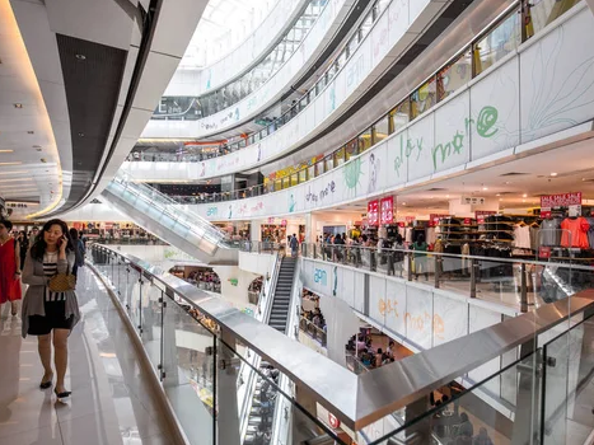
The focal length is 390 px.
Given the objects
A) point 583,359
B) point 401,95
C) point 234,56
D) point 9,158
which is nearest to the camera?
point 583,359

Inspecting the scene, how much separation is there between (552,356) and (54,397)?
3.63 metres

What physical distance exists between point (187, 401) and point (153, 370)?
4.38 ft

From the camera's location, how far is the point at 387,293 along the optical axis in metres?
9.80

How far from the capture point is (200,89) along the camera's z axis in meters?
34.7

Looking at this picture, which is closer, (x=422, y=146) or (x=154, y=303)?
(x=154, y=303)

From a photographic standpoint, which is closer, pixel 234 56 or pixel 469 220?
pixel 469 220

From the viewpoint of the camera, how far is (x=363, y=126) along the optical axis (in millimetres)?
17655

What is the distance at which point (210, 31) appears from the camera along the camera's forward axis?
3640cm

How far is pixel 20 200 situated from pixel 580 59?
2563cm

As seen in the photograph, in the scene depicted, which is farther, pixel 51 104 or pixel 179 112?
pixel 179 112

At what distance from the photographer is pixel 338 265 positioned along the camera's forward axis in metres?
13.0

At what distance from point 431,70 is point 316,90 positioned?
682 centimetres

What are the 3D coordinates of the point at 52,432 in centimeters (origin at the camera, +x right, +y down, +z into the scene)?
(-167, 144, 267)

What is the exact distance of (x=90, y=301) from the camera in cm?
776

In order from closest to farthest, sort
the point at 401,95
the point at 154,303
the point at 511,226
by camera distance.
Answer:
the point at 154,303
the point at 511,226
the point at 401,95

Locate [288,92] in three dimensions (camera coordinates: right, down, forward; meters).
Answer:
(-0.55, -8.01, 24.46)

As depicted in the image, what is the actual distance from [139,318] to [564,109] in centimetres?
612

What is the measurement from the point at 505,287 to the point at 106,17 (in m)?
6.18

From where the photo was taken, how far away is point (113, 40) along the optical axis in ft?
11.7

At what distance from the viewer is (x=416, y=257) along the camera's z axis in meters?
8.34

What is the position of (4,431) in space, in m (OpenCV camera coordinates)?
(-2.00, 1.43, 2.66)

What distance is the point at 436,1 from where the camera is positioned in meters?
8.57
